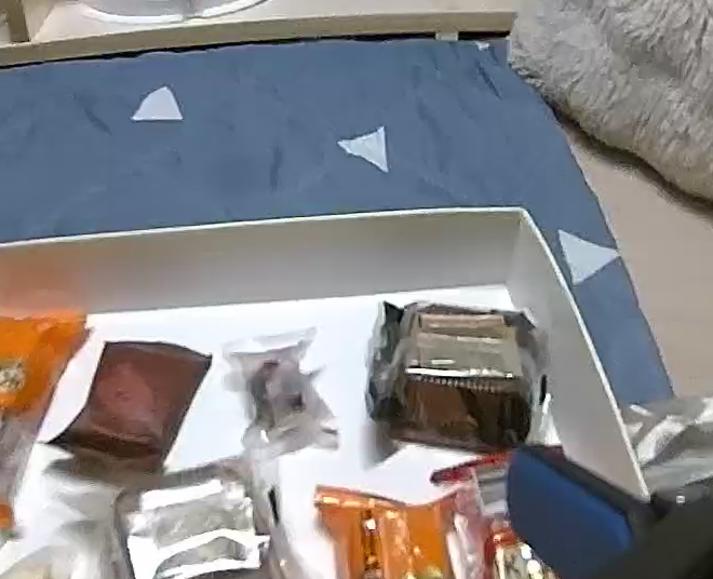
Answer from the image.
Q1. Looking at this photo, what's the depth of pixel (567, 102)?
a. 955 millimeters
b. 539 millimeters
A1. b. 539 millimeters

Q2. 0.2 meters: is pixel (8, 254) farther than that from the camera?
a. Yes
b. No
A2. a. Yes

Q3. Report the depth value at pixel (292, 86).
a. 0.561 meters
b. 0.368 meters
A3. a. 0.561 meters

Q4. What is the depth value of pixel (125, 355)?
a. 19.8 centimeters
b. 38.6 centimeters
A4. b. 38.6 centimeters

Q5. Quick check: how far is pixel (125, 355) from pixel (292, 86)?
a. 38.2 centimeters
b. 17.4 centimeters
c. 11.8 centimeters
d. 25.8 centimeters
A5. d. 25.8 centimeters

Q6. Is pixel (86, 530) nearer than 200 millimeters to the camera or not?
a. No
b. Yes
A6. a. No

